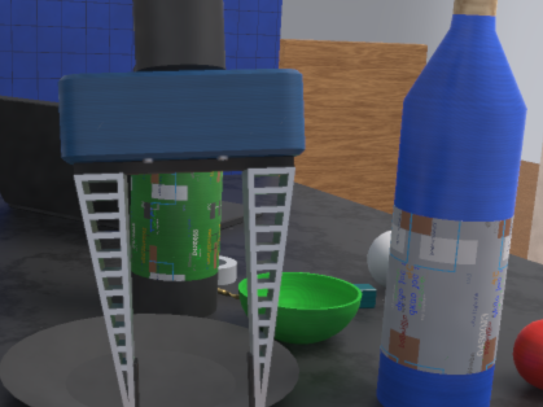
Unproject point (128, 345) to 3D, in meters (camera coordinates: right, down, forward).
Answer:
(-0.066, 0.066, 0.412)

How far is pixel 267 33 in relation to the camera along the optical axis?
5.337 feet

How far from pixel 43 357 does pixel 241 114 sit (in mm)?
386

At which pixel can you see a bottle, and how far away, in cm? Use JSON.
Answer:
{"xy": [452, 223], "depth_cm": 63.0}

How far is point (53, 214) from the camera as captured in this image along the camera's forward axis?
1.241 metres

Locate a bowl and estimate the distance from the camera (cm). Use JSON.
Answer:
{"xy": [309, 296], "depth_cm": 87.3}

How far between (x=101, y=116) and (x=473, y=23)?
0.328m

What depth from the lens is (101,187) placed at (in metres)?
1.145

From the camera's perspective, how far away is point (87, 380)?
69.1 cm

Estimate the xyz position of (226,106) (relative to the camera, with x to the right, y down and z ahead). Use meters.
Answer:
(-0.020, -0.043, 0.404)

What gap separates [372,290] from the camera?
91.7 cm

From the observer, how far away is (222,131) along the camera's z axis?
1.326 ft

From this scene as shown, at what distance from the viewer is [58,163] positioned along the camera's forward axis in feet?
3.784

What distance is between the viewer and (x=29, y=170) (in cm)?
119.5

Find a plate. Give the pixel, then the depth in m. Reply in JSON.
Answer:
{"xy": [171, 371], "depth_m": 0.719}
